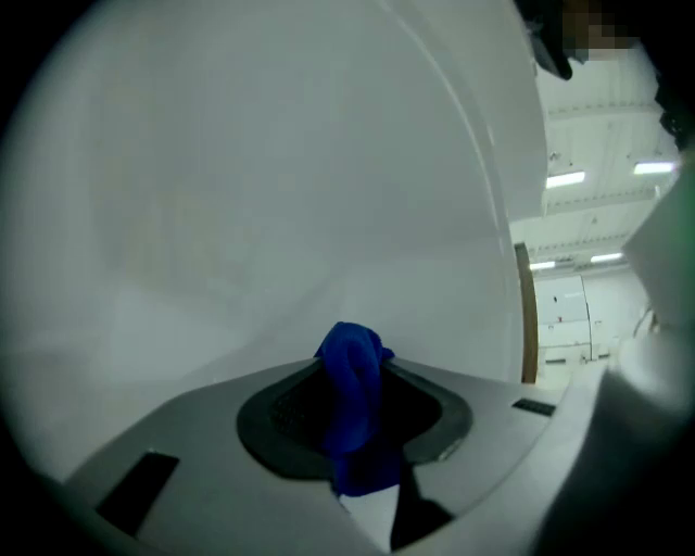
[INFO] measured distance point 349,344 to the cloth at 350,391: 27 mm.
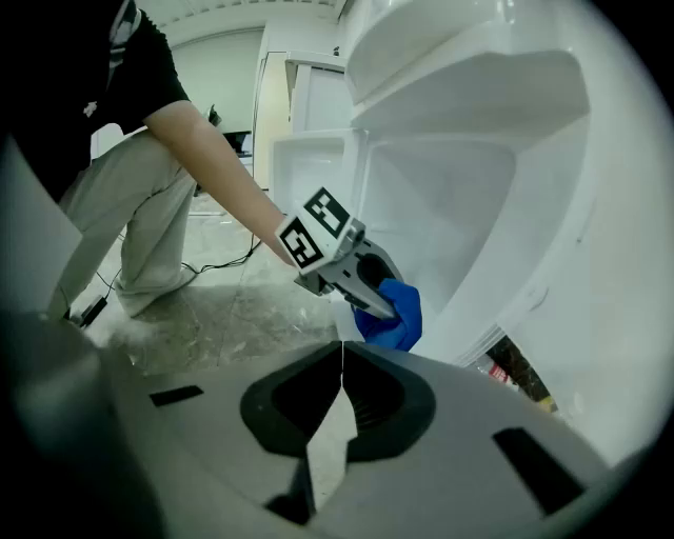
[INFO] measured distance the cabinet at 463,212 to point 481,223: 44 mm.
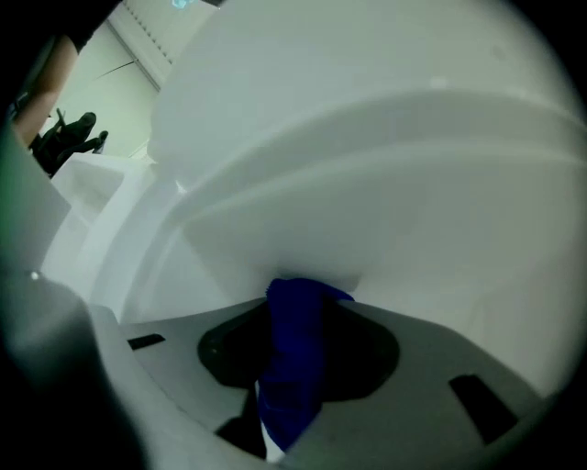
[INFO] measured distance point 355,307 to point 260,302: 64 mm.
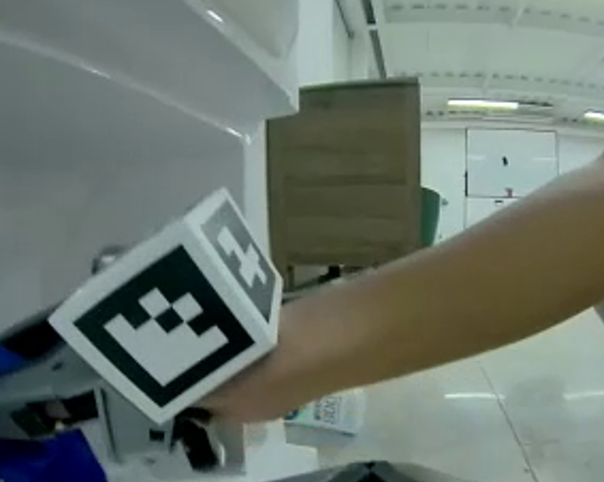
[INFO] measured distance point 402,291 to point 526,361: 631 mm.
